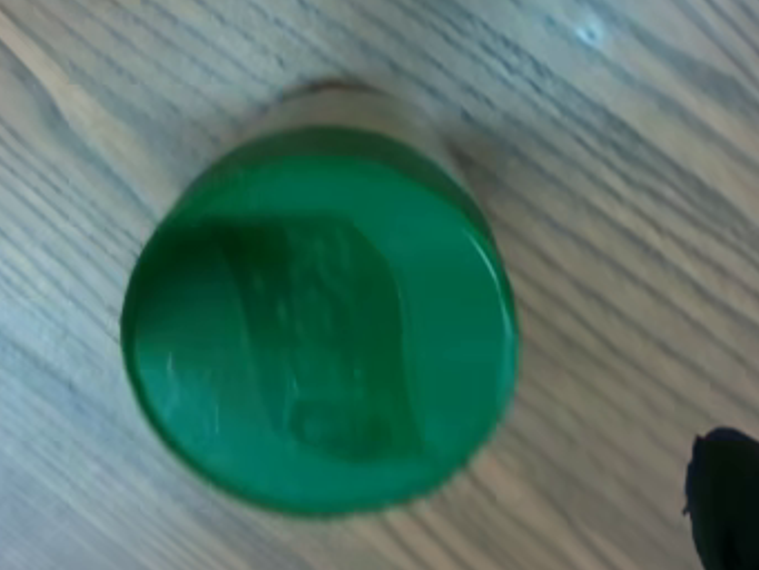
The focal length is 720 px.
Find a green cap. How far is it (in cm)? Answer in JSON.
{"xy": [321, 326], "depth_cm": 11.3}
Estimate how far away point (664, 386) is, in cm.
20.9
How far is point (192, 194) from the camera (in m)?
0.114
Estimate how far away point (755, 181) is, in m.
0.193
